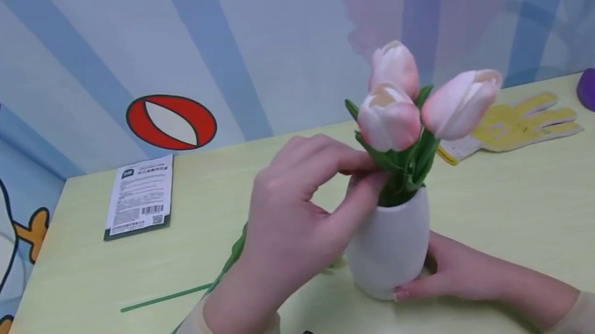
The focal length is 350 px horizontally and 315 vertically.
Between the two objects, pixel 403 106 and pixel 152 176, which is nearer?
pixel 403 106

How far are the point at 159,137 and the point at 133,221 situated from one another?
6.57 inches

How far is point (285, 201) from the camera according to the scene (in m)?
0.227

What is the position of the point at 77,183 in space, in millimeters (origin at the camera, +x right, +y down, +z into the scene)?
(-414, 36, 682)

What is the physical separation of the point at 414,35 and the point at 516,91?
24.9 centimetres

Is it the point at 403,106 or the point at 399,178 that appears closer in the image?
the point at 403,106

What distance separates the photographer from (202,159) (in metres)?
0.653

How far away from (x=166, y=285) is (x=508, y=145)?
1.846 feet

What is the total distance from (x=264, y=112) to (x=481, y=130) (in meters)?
0.362

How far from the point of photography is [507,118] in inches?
22.48

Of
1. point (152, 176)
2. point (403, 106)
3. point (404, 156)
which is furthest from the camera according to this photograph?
point (152, 176)

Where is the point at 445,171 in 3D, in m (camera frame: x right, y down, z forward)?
(0.227, 0.007, 0.532)

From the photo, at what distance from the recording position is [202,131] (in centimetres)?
63.3

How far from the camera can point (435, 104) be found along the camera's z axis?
202 millimetres

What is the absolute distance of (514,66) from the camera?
1.960 ft

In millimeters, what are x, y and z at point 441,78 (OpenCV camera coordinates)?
(238, -161, 582)

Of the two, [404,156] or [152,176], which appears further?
[152,176]

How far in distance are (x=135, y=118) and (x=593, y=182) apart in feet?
2.284

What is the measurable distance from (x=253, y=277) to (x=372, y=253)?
11.6 centimetres

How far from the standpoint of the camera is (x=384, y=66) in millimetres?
222

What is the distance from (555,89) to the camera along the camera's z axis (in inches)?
23.45

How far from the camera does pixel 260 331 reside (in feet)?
0.874

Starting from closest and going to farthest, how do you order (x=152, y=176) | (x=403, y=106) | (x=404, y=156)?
(x=403, y=106) → (x=404, y=156) → (x=152, y=176)
